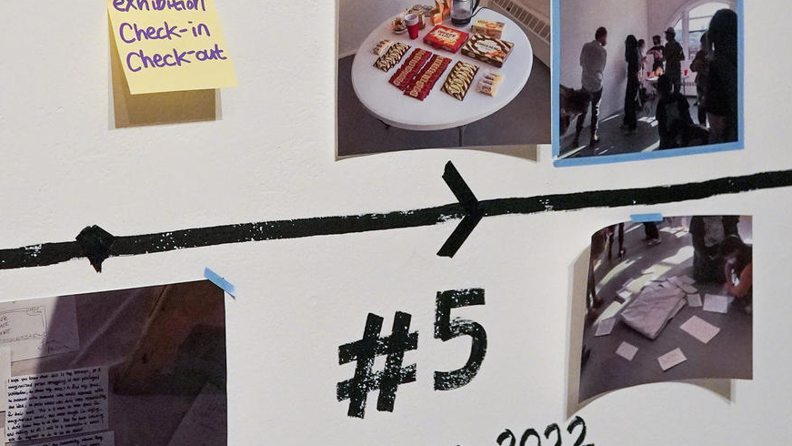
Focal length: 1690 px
- Estimate the distance that separates the photograph of snacks on table @ (444,61) and the yellow sticky note @ (168,41). Roughly is fine. Answer in a sentence.
- It's about 0.2 m.
- How far back from the lens is the spot at (605,6)? Roughly is fine. Answer in a sentence.
- I'd estimate 1.3 m.
- Estimate how far from the lens the yellow sticky note @ (168,41) is. Roughly is fine. Tell me briefly.
- Looks like 1.1 m.
- How far are the spot at (626,431) and the spot at (217,414) from each other? Roughly is fine. Answer in a sentence.
- I get 0.3 m.
- From where this photo was taken, how far away is the photograph of snacks on table @ (444,61)? Roughly is fine. Tell me briefly.
- 1.2 m.
- Would you say the spot at (697,22) sits under 0.7 m away from the camera? Return a boolean.
- false
